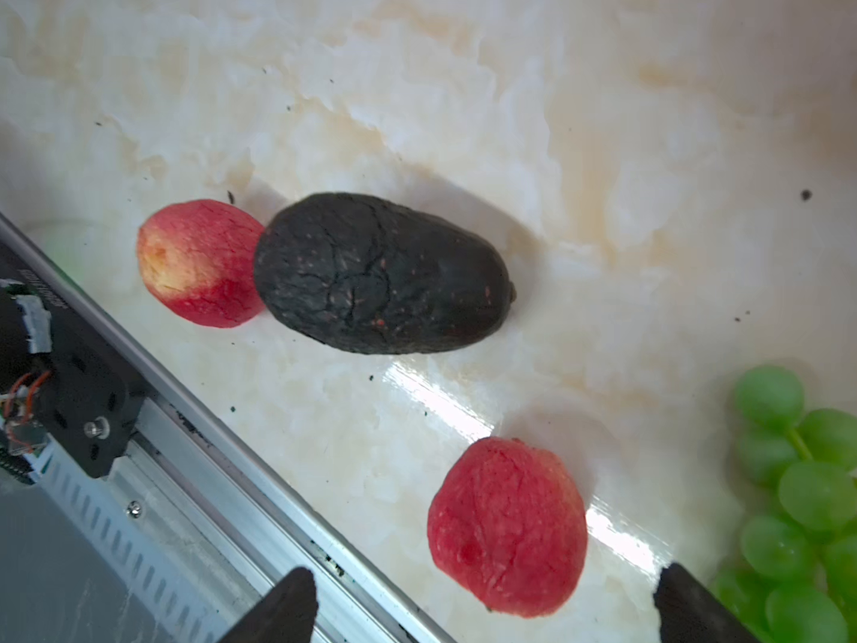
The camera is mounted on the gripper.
A box must be placed so both the avocado at <372, 276> and the red apple at <200, 236> are to its right in the image. Which one should it sit just beside, the red apple at <200, 236> or the avocado at <372, 276>?
a. the avocado
b. the red apple
Answer:
b. the red apple
To push the red apple at <200, 236> toward the gripper, which side of it should your hand go on, right or left, as seen from the camera?
a. left
b. right
Answer:
a. left
